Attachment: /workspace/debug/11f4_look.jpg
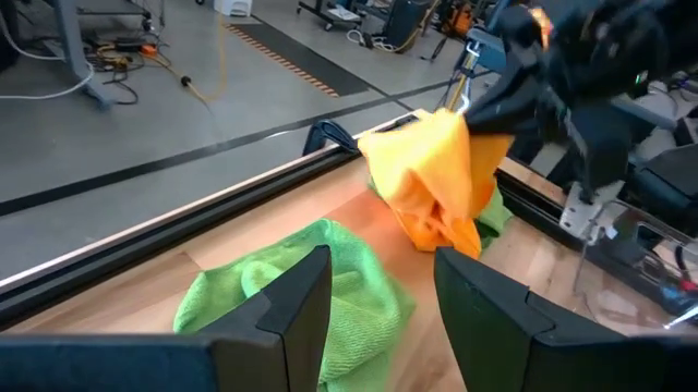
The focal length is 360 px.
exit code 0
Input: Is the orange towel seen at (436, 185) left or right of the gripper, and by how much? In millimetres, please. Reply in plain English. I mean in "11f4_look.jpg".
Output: The side offset from the fingertips to the orange towel seen at (436, 185) works out to 64 mm right.
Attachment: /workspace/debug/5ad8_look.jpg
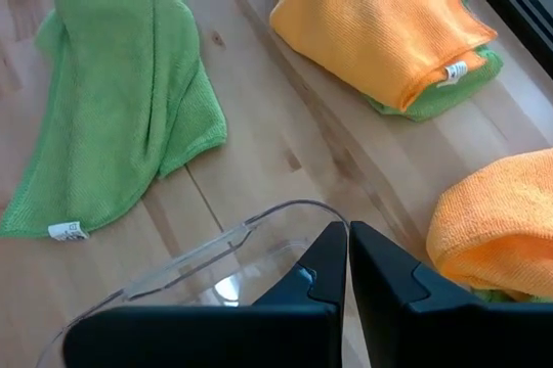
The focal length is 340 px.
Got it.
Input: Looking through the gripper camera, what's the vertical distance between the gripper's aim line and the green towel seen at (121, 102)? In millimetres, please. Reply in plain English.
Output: Aligning the fingers with the green towel seen at (121, 102), as seen in the wrist camera, takes a vertical move of 21 mm up.
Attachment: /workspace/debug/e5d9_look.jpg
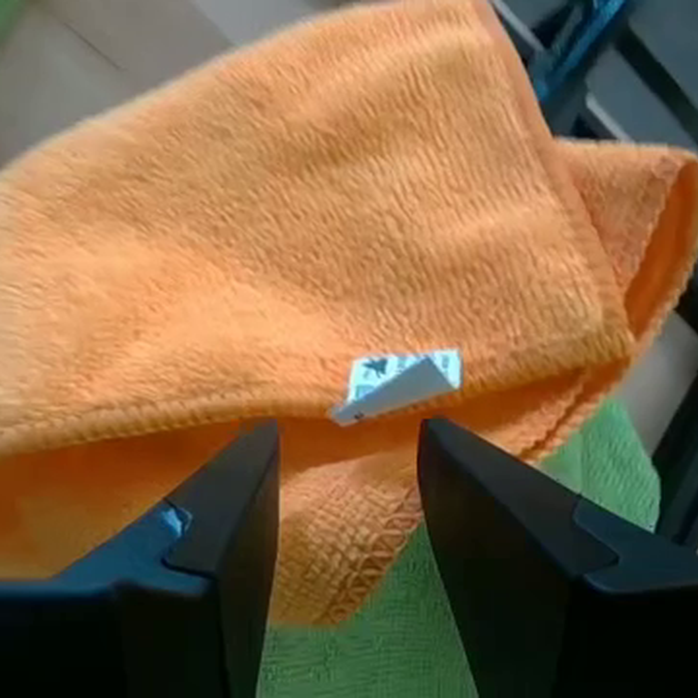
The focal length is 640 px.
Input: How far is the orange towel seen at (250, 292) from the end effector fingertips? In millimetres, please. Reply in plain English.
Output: The distance separating the orange towel seen at (250, 292) from the fingertips is 49 mm.
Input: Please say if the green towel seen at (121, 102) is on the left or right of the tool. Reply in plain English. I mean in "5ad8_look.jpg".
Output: Relative to the end effector, the green towel seen at (121, 102) falls on the left.
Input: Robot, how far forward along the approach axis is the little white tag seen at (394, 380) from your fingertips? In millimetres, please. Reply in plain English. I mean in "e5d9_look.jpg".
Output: The remaining forward travel before the fingers are even with the little white tag seen at (394, 380) is 11 mm.
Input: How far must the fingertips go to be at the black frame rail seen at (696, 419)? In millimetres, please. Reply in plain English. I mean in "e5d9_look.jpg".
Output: From the end effector fingertips to the black frame rail seen at (696, 419) it is 207 mm.
